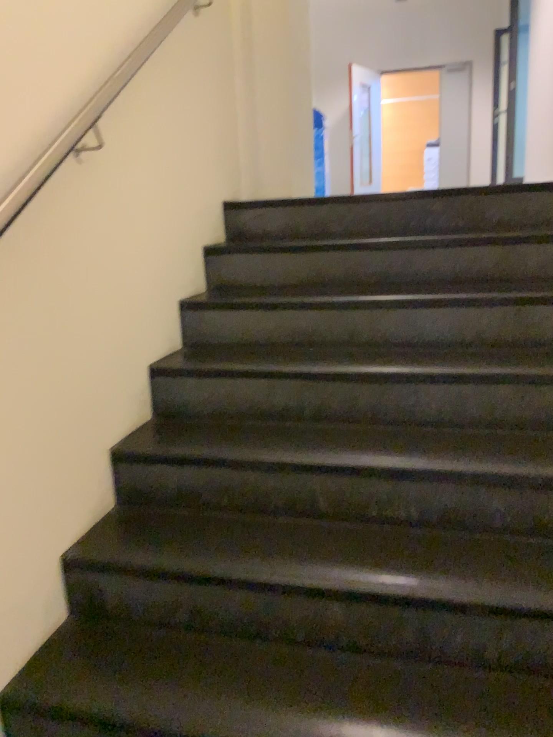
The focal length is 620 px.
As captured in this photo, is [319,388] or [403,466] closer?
[403,466]

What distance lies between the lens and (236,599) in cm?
136

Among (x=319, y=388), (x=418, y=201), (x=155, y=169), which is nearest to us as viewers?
(x=319, y=388)

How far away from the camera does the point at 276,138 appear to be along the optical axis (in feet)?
8.83

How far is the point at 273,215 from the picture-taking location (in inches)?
98.5

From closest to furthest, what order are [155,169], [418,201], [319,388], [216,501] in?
[216,501] < [319,388] < [155,169] < [418,201]

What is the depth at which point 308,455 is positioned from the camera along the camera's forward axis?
5.30 ft

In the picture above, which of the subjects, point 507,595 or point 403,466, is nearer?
point 507,595

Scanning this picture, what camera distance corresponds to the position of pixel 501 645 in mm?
1223

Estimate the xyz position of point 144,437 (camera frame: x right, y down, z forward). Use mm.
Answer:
(-383, 225, 1797)

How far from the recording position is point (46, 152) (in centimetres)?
131

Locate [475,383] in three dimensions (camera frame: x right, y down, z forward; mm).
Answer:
(546, 61, 1681)

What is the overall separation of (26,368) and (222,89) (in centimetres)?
173

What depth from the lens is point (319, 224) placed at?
244 cm

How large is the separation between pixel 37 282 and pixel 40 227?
0.41 ft

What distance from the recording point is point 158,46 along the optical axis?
193 cm

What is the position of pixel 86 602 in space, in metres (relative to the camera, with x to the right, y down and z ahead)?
(-0.45, 0.57, 1.47)

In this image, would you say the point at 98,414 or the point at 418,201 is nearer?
the point at 98,414

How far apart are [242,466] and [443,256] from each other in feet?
3.49

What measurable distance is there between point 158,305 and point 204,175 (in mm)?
695

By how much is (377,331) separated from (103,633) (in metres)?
1.15

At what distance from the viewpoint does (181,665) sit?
1.33 metres

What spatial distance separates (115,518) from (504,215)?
1.69m
